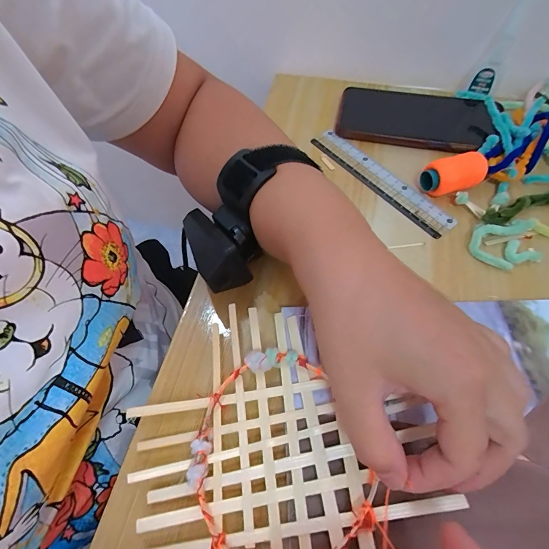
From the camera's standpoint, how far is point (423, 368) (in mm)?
136

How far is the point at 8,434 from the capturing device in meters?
0.14

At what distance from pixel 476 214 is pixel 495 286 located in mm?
65

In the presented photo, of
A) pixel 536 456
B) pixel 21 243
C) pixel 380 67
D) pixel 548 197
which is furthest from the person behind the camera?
pixel 380 67

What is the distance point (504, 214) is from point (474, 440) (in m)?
0.20

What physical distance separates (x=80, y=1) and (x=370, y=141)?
256 millimetres

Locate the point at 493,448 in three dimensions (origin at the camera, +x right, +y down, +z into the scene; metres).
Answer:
(0.105, 0.083, 0.155)

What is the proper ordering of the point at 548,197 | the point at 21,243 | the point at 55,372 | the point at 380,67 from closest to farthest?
the point at 21,243, the point at 55,372, the point at 548,197, the point at 380,67

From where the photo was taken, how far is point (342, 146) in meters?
0.33

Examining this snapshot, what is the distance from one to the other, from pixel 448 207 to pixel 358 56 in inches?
11.46

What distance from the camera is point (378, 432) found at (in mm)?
149

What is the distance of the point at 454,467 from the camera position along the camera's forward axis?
0.14m

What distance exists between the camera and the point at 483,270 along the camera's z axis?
10.19 inches

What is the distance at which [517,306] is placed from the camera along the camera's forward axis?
0.23 m

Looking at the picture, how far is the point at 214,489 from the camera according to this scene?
0.590 ft

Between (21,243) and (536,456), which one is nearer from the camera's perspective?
(21,243)

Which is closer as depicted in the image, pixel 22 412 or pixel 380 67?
pixel 22 412

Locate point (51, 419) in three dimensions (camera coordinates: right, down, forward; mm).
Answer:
(-109, 71, 158)

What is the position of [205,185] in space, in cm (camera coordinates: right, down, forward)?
(-5.1, -6.7, 24.3)

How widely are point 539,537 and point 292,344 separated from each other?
0.16 metres

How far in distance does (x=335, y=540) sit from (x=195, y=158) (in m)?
0.25

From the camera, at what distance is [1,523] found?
0.449 feet

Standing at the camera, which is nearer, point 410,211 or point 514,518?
point 514,518
